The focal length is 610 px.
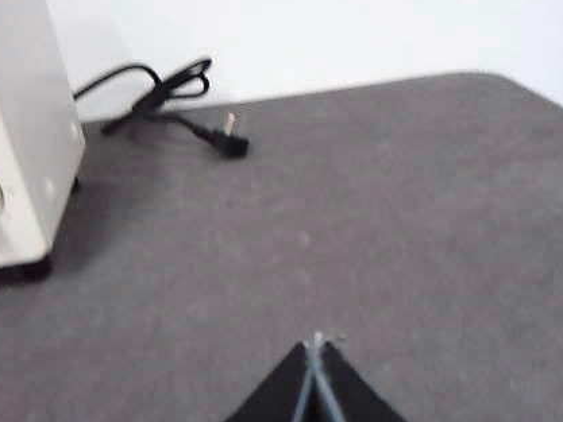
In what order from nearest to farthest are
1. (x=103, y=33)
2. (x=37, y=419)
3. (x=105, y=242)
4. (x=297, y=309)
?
(x=37, y=419), (x=297, y=309), (x=105, y=242), (x=103, y=33)

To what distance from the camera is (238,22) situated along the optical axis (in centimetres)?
71.5

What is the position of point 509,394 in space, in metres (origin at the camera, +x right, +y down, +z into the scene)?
(0.115, 0.093, 0.298)

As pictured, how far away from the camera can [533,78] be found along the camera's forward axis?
0.807 m

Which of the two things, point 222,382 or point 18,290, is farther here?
point 18,290

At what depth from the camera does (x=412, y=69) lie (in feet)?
2.552

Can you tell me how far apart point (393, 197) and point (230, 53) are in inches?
12.85

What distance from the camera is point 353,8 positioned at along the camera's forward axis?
729 millimetres

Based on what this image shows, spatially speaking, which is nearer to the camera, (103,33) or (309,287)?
(309,287)

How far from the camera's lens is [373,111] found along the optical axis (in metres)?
0.692

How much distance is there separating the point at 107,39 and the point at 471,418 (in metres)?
0.579

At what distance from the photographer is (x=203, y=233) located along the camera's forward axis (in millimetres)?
472

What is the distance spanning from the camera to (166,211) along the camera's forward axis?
511mm

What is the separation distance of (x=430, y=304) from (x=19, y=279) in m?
0.281

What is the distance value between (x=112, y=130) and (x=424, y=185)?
36.6 centimetres

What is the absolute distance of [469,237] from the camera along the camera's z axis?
1.419 ft

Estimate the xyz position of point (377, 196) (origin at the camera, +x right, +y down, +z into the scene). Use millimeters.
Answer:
(80, -12, 505)

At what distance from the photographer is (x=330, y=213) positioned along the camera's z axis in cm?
48.5

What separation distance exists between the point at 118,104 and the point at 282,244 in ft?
1.238

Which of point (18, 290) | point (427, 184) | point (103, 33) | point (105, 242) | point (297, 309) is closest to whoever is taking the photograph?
point (297, 309)

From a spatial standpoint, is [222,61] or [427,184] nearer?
[427,184]

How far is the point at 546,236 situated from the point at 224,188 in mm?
269

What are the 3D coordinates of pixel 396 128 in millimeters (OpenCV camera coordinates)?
(121, -87, 638)
